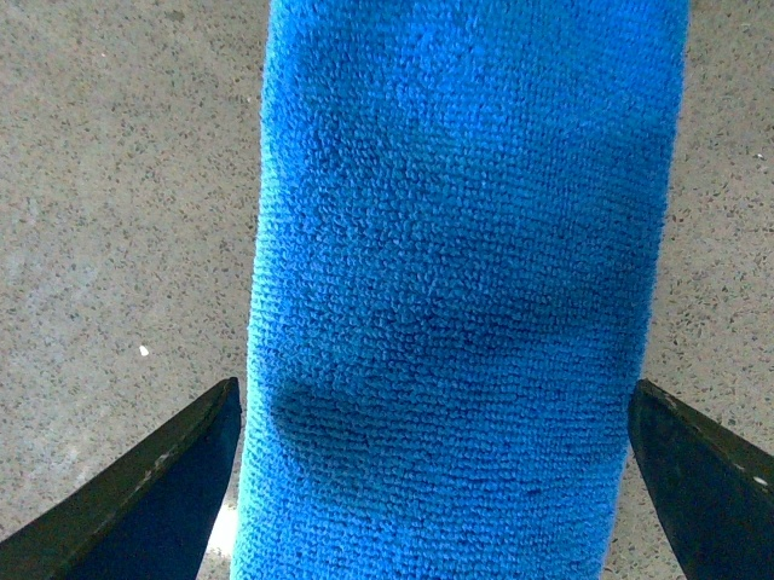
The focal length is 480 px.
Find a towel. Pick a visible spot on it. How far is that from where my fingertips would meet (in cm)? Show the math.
Where the fingertips would meet: pixel (429, 398), depth ≈ 10.2 cm
Towel: pixel (466, 154), depth ≈ 9.0 cm
Forward = object depth − fingertip depth = 9.0 − 10.2 = -1.2 cm
Right of the fingertips ≈ 0.6 cm
Down from the fingertips ≈ -4.8 cm
Distance = √(forward² + right² + down²) = √((-1.2)² + 0.6² + (-4.8)²) = 5.0 cm
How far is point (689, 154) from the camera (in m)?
0.25
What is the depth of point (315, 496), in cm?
9.5
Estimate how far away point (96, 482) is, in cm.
6.9
